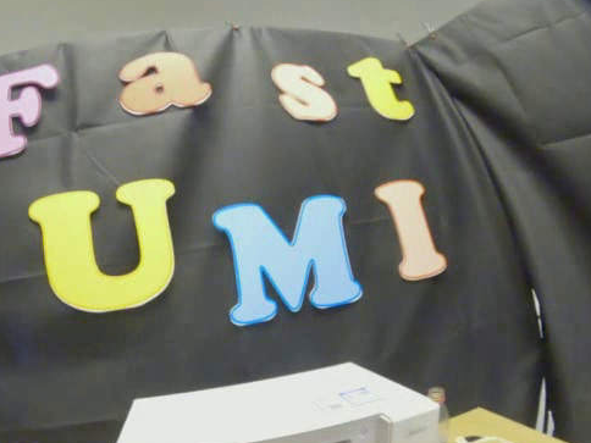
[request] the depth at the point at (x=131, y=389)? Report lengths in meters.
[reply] ~0.71 m
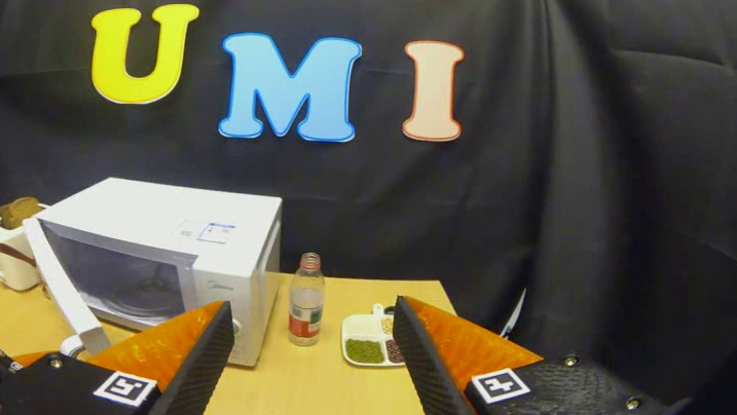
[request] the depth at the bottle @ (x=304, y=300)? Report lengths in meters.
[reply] ~0.50 m
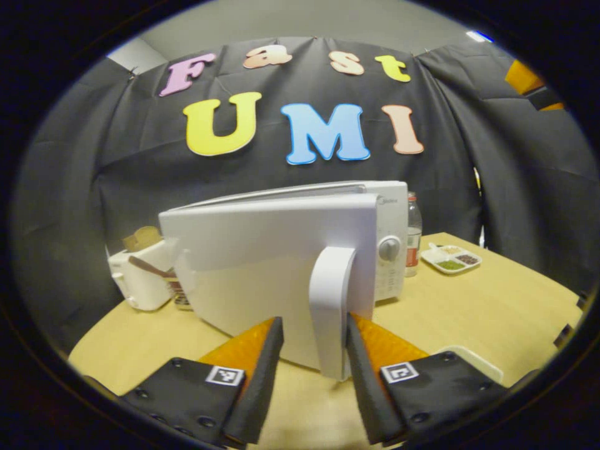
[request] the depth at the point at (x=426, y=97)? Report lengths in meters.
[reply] ~0.74 m
